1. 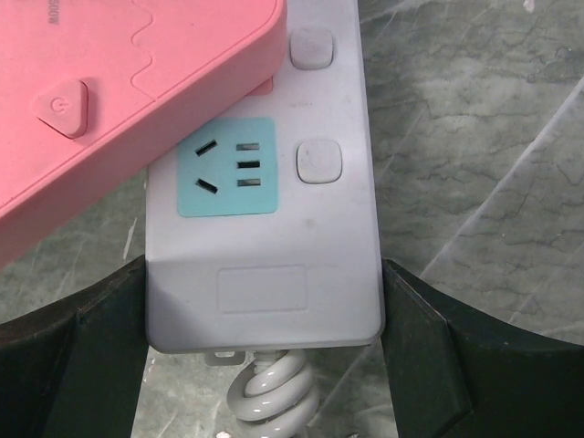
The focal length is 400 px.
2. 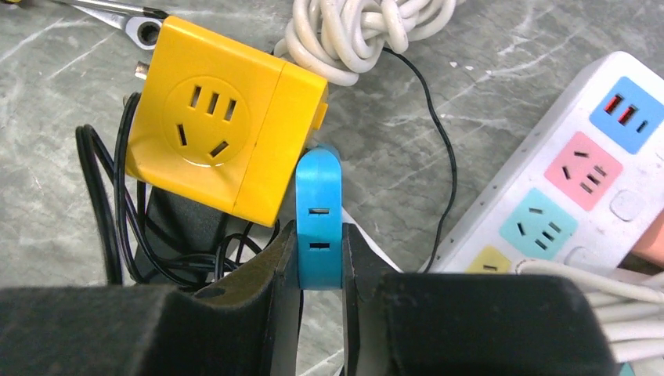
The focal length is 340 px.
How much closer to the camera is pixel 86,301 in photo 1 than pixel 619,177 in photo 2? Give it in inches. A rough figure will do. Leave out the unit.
4
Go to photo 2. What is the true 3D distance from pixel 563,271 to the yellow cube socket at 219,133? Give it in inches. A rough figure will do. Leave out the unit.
7
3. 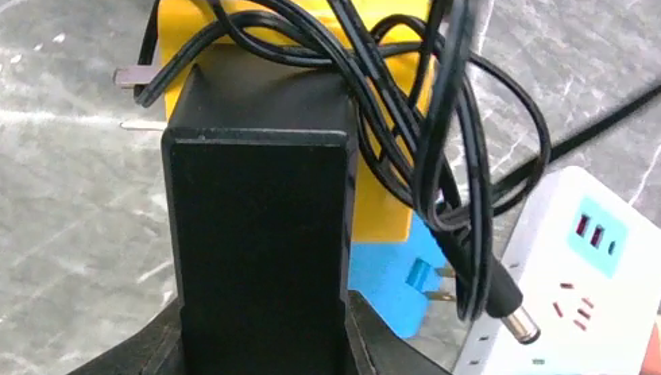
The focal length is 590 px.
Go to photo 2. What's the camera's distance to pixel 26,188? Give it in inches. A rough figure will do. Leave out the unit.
9
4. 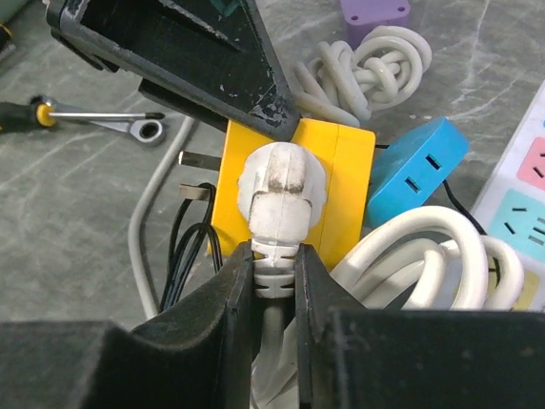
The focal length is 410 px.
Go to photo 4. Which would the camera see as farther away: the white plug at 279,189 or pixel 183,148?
pixel 183,148
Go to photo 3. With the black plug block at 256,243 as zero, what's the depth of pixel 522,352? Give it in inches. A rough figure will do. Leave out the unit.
7
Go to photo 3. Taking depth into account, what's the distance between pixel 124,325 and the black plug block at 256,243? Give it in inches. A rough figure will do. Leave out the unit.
6
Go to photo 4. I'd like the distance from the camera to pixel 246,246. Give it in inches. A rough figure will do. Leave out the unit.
5
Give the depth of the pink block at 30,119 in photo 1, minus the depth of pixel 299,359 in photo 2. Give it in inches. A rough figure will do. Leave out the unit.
-5
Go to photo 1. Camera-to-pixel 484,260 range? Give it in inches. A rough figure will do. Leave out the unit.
6
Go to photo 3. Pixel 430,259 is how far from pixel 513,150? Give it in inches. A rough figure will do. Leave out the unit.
4
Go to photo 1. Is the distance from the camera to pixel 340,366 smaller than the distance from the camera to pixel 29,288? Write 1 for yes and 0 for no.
1
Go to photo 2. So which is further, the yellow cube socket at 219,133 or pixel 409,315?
yellow cube socket at 219,133
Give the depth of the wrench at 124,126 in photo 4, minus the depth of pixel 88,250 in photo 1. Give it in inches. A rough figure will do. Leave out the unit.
5
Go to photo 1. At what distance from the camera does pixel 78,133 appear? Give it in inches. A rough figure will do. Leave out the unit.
4
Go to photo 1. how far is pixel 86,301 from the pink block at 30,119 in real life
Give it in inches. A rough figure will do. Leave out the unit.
2
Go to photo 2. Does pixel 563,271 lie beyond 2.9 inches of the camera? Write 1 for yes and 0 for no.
1
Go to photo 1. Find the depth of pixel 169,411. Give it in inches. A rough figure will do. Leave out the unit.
8
